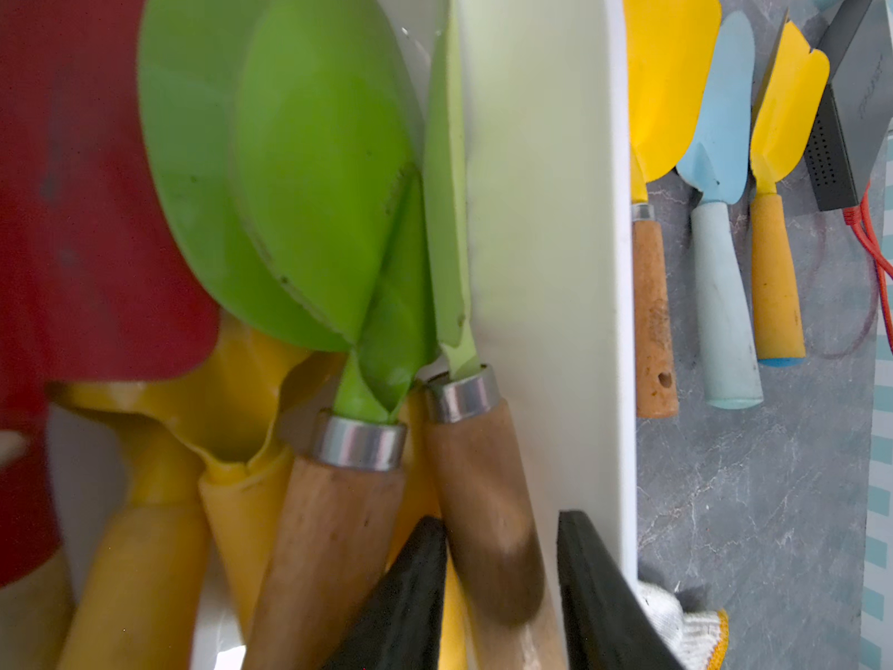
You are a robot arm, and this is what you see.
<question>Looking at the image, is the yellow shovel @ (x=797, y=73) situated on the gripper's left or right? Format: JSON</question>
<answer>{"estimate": "right"}</answer>
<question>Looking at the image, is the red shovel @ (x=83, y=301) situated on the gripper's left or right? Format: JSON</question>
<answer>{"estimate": "left"}</answer>
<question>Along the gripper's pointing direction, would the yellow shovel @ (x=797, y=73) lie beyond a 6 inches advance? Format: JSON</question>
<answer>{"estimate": true}</answer>
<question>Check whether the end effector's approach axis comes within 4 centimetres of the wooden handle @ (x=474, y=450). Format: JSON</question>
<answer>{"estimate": true}</answer>
